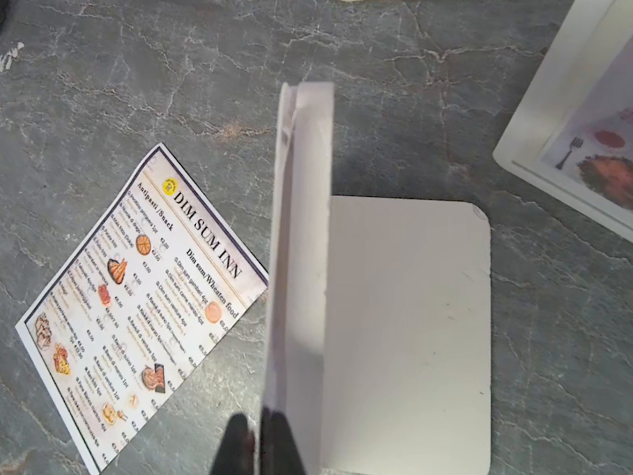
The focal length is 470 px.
| estimated depth of the spot at (130, 118) | 36 cm |
| foreground pick, the spot at (8, 430) vs the spot at (613, 256) | The spot at (613, 256) |
| the spot at (386, 251) distance to camera | 31 cm |
| depth at the spot at (470, 217) | 29 cm |
